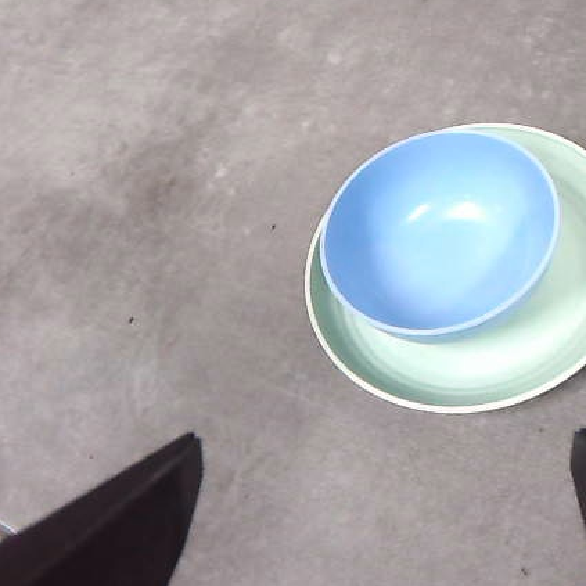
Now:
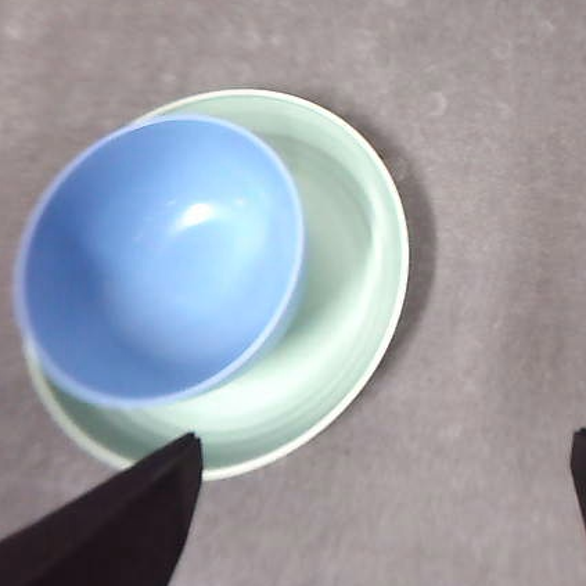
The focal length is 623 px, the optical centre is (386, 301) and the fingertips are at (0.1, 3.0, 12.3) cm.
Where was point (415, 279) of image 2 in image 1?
out of view
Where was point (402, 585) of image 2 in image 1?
[568, 553]
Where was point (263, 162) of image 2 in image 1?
[535, 177]
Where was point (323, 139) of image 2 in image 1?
[575, 174]
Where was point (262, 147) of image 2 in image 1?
[537, 164]
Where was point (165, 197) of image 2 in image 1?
[441, 193]
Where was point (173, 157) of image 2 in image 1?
[459, 161]
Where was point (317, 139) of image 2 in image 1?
[569, 174]
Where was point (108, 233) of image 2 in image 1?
[388, 211]
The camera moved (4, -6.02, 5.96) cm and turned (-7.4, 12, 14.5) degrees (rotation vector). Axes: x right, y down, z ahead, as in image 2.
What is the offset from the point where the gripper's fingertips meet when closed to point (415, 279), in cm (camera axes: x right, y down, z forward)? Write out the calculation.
Same point in image 1: out of view, so can't triangulate
Depth ≈ 31.6 cm
Right of the camera = (x - centre x) * depth / focal length = (415 - 386) * 31.6 / 623 = 1.5 cm
Down from the camera = (y - centre y) * depth / focal length = (279 - 301) * 31.6 / 623 = -1.1 cm
Offset = (right, down, depth) - fingertips = (1.5, -1.1, 31.6) - (0.1, 3.0, 12.3) = (1.4, -4.1, 19.3) cm
Between the fingers? no
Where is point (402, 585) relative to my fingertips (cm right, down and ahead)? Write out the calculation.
Same point in image 1: (568, 553)
Lens distortion: small
Without the rotation = (568, 553) rotated by (7.4, -12, -14.5) degrees = (472, 422)
Disparity in y = 422 - 585 = -163 px
Pixels from centre = 422 - 301 = 121 px
Depth = (focal length * move down - pixels from centre * move ahead) / disparity = (623 * (-6.02) - 121 * 5.96) / (-163) = (-3750.46 - 721.16) / (-163) = -4471.62 / (-163) = 27.4 cm
Right of the camera = (x - centre x) * depth / focal length = (402 - 386) * 27.4 / 623 = 0.7 cm
Down from the camera = (y - centre y) * depth / focal length = (585 - 301) * 27.4 / 623 = 12.5 cm
Offset = (right, down, depth) - fingertips = (0.7, 12.5, 27.4) - (0.1, 3.0, 12.3) = (0.6, 9.5, 15.1) cm
Between the fingers? no
